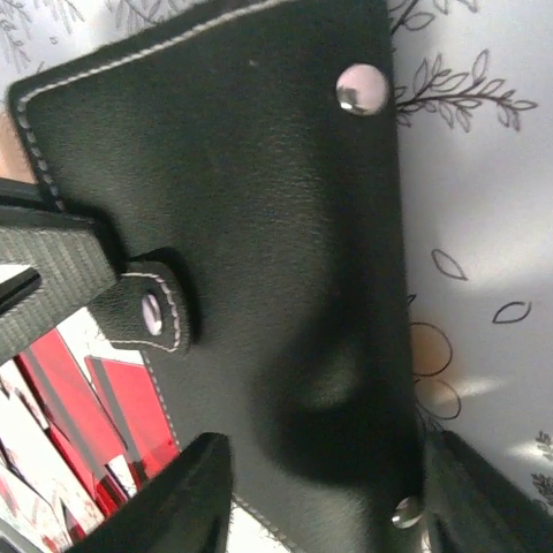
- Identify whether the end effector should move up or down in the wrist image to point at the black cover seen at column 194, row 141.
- up
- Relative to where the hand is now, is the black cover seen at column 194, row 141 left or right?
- left
